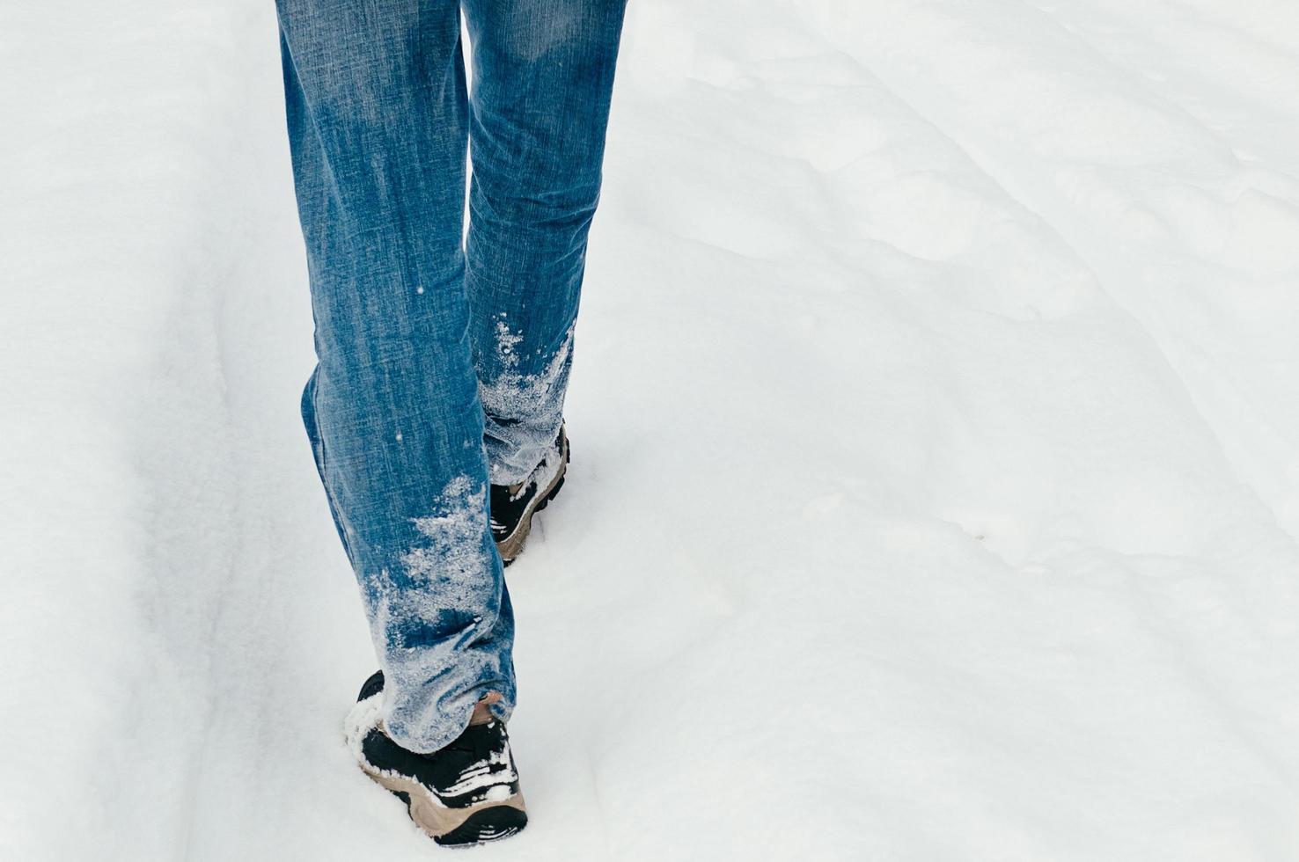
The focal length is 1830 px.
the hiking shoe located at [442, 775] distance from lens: 1.92m
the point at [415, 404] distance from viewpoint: 1.78m
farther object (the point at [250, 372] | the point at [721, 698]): the point at [250, 372]
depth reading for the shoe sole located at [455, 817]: 1.92m
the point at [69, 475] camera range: 2.07m
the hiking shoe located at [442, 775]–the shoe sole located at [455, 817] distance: 0.05m
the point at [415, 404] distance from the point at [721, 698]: 0.51m
